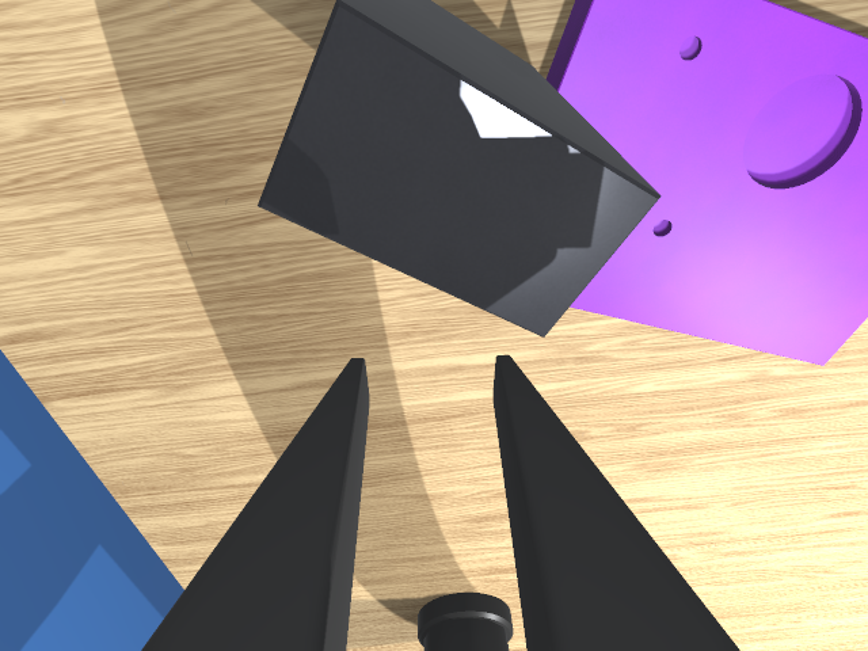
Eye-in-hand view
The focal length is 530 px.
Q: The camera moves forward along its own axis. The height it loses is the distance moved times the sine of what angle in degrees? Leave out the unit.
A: 54
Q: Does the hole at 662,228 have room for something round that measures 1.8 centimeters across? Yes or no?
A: no
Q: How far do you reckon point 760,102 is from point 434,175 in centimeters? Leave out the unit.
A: 18.8
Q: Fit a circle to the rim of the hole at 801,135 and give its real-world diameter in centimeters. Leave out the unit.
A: 4.8
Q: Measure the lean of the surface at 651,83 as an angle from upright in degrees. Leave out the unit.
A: 90
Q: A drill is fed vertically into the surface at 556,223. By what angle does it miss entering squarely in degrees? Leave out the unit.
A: 0
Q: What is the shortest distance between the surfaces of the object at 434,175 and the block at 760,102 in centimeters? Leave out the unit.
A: 0.8
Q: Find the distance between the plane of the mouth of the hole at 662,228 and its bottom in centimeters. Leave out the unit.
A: 0.4
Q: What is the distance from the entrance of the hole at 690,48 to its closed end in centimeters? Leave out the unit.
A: 0.3
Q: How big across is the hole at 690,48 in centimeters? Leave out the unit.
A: 0.9
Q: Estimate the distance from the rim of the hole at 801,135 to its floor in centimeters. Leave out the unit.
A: 0.6
